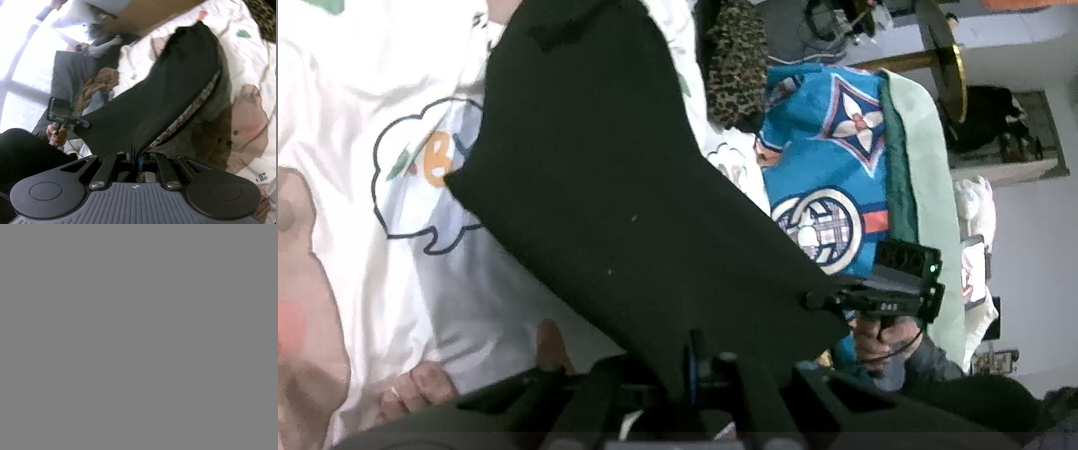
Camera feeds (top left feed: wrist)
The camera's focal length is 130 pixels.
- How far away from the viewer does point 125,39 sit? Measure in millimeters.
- Point 125,39 has a depth from the camera of 826 millimeters.
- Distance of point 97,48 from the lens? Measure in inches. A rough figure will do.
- Measured from the camera, point 97,48 is 32 inches away.
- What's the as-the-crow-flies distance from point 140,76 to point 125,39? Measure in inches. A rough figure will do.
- A string stretched from point 140,76 to point 125,39 would measure 18 inches.
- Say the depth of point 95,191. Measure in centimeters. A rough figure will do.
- The estimated depth of point 95,191 from the camera is 5 centimeters.
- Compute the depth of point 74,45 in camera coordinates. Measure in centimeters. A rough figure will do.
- Point 74,45 lies at roughly 91 centimeters from the camera.
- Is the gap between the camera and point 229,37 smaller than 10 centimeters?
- Nope
